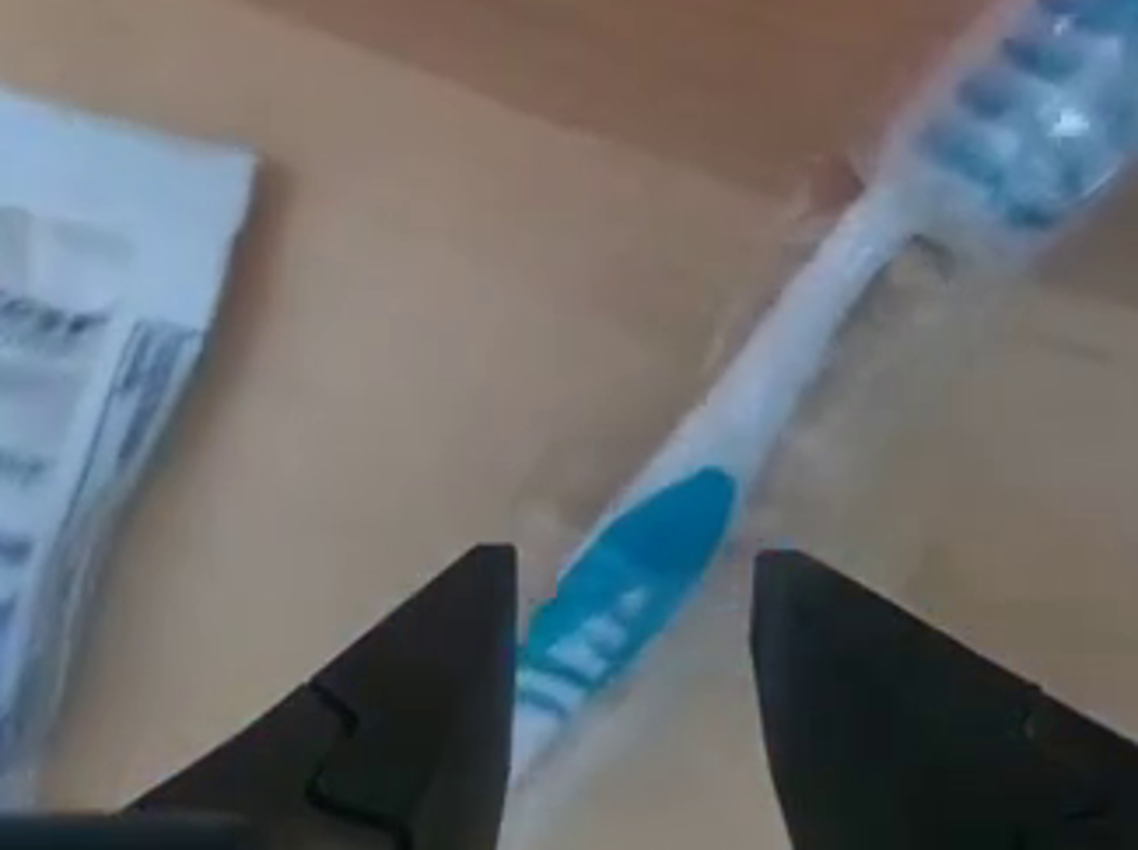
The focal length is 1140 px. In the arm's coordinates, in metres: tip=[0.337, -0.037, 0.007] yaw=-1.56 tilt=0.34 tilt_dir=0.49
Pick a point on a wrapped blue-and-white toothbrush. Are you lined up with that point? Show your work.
Wrapped blue-and-white toothbrush: at (838, 320)
Where the gripper would land: (665, 564)
Offset right in the image ≈ 0.018 m
Offset up in the image ≈ 0.026 m
Image right, in the arm's axes = (cos(yaw), sin(yaw)) = (cos(-1.56), sin(-1.56)) = (0.011, -1.000)
Image up, in the arm's axes = (-sin(yaw), cos(yaw)) = (1.000, 0.011)
Move = offset right * image right + offset up * image up = 0.018 * (0.011, -1.000) + 0.026 * (1.000, 0.011) = (0.026, -0.018) m
New position = tip + move = (0.337, -0.037) + (0.026, -0.018) = (0.363, -0.055) m
Length of the move = sqrt(0.026^2 + (-0.018)^2) = 0.032 m
Lined up (within 0.02 m)? 0.032 >= 0.02, so no
